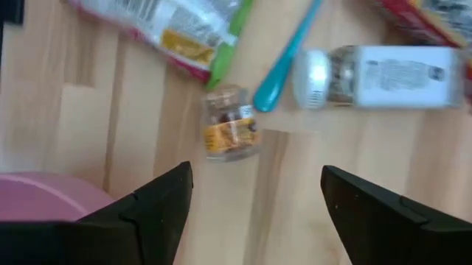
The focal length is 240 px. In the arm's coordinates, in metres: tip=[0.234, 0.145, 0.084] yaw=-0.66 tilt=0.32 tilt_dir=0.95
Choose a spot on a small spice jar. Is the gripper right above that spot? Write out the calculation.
Small spice jar: pixel (230, 131)
Spot straight below the gripper: (251, 153)
Error right in the image ~ -0.016 m
Error up in the image ~ 0.017 m
Image right, in the arm's axes = (cos(yaw), sin(yaw)) = (cos(-0.66), sin(-0.66)) = (0.790, -0.613)
Image up, in the arm's axes = (-sin(yaw), cos(yaw)) = (0.613, 0.790)
Move = error right * image right + error up * image up = -0.016 * (0.790, -0.613) + 0.017 * (0.613, 0.790) = (-0.002, 0.023) m
Goal = tip + move = (0.234, 0.145) + (-0.002, 0.023) = (0.232, 0.168) m
Distance to move = sqrt((-0.002)**2 + 0.023**2) = 0.023 m
Lined up (within 0.02 m)? 0.023 >= 0.02, so no
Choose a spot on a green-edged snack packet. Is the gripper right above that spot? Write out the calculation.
Green-edged snack packet: pixel (166, 33)
Spot straight below the gripper: (251, 153)
Error right in the image ~ -0.061 m
Error up in the image ~ 0.085 m
Image right, in the arm's axes = (cos(yaw), sin(yaw)) = (cos(-0.66), sin(-0.66)) = (0.790, -0.613)
Image up, in the arm's axes = (-sin(yaw), cos(yaw)) = (0.613, 0.790)
Move = error right * image right + error up * image up = -0.061 * (0.790, -0.613) + 0.085 * (0.613, 0.790) = (0.004, 0.105) m
Goal = tip + move = (0.234, 0.145) + (0.004, 0.105) = (0.238, 0.250) m
Distance to move = sqrt(0.004**2 + 0.105**2) = 0.105 m
Lined up (within 0.02 m)? 0.105 >= 0.02, so no
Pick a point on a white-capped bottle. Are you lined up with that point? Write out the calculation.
White-capped bottle: pixel (383, 76)
Spot straight below the gripper: (251, 153)
Error right in the image ~ 0.088 m
Error up in the image ~ 0.055 m
Image right, in the arm's axes = (cos(yaw), sin(yaw)) = (cos(-0.66), sin(-0.66)) = (0.790, -0.613)
Image up, in the arm's axes = (-sin(yaw), cos(yaw)) = (0.613, 0.790)
Move = error right * image right + error up * image up = 0.088 * (0.790, -0.613) + 0.055 * (0.613, 0.790) = (0.103, -0.010) m
Goal = tip + move = (0.234, 0.145) + (0.103, -0.010) = (0.337, 0.135) m
Distance to move = sqrt(0.103**2 + (-0.010)**2) = 0.103 m
Lined up (within 0.02 m)? 0.103 >= 0.02, so no
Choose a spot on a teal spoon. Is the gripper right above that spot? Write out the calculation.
Teal spoon: pixel (284, 57)
Spot straight below the gripper: (251, 153)
Error right in the image ~ 0.028 m
Error up in the image ~ 0.078 m
Image right, in the arm's axes = (cos(yaw), sin(yaw)) = (cos(-0.66), sin(-0.66)) = (0.790, -0.613)
Image up, in the arm's axes = (-sin(yaw), cos(yaw)) = (0.613, 0.790)
Move = error right * image right + error up * image up = 0.028 * (0.790, -0.613) + 0.078 * (0.613, 0.790) = (0.070, 0.044) m
Goal = tip + move = (0.234, 0.145) + (0.070, 0.044) = (0.304, 0.189) m
Distance to move = sqrt(0.070**2 + 0.044**2) = 0.083 m
Lined up (within 0.02 m)? 0.083 >= 0.02, so no
